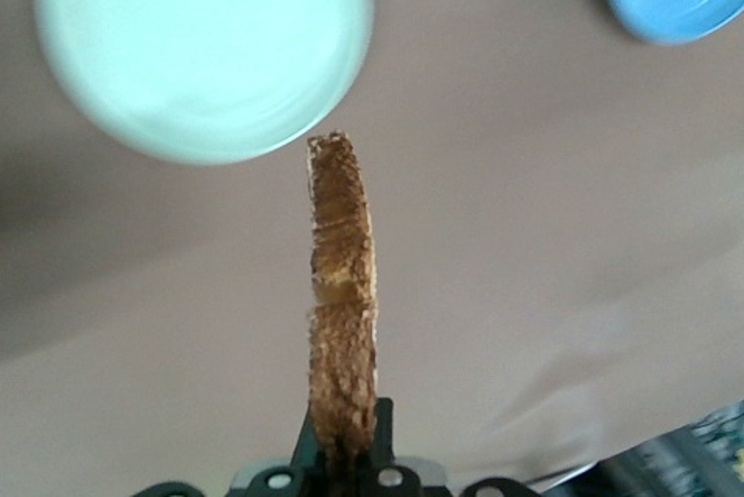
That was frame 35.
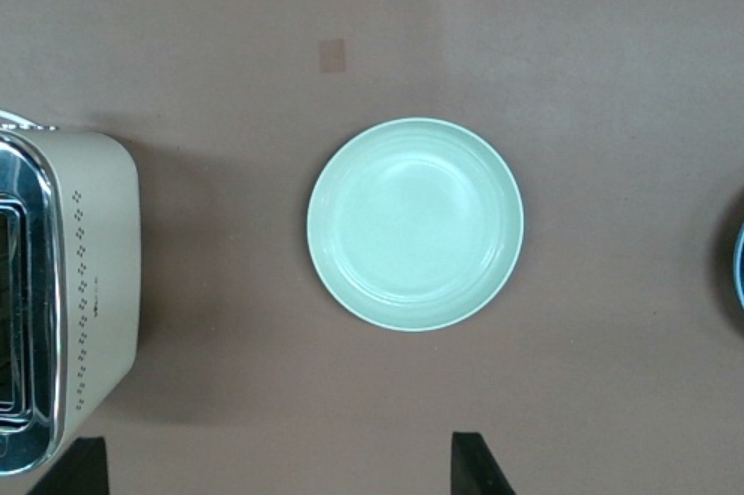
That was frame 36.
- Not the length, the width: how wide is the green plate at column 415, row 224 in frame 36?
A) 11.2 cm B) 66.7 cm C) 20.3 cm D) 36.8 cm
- C) 20.3 cm
